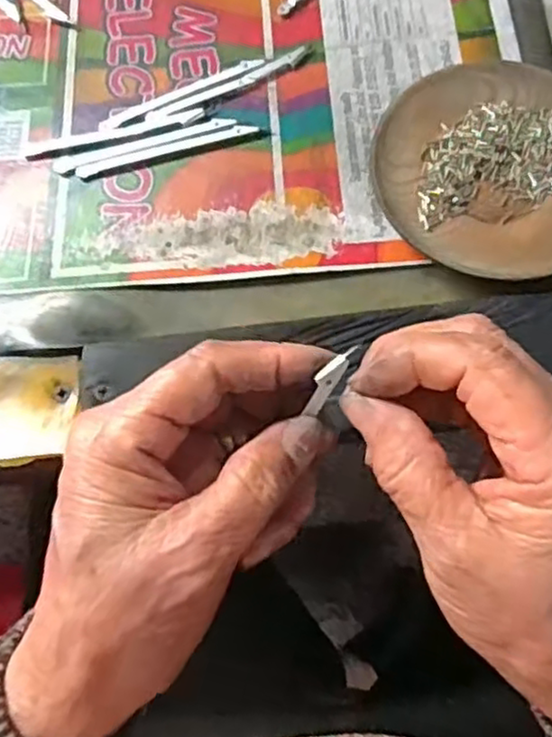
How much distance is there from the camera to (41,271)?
32.7 centimetres

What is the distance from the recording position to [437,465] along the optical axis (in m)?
0.21

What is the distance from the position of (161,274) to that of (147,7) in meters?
0.16

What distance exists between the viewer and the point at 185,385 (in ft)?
0.72

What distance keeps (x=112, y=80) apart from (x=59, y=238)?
0.306 feet

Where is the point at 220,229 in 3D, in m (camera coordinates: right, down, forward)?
(-0.026, -0.067, 0.328)

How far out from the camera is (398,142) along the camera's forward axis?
0.32 meters

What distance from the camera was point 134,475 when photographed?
8.41 inches

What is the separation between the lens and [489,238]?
308 mm

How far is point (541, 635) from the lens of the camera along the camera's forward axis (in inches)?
8.02

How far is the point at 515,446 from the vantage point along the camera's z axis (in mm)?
190

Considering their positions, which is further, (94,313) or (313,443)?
(94,313)

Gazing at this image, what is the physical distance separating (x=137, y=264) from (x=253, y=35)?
0.14m

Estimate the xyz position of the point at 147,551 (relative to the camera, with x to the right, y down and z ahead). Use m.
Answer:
(-0.036, 0.050, 0.207)

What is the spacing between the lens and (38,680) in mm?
209

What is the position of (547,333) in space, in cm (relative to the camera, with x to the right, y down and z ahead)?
(11.6, -1.6, 29.1)

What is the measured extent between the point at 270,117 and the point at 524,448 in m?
0.23

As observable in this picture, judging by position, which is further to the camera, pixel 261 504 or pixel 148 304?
pixel 148 304

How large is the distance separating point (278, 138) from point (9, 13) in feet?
0.55

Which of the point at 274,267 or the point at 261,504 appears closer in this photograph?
the point at 261,504

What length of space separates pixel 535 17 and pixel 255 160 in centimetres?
17.4
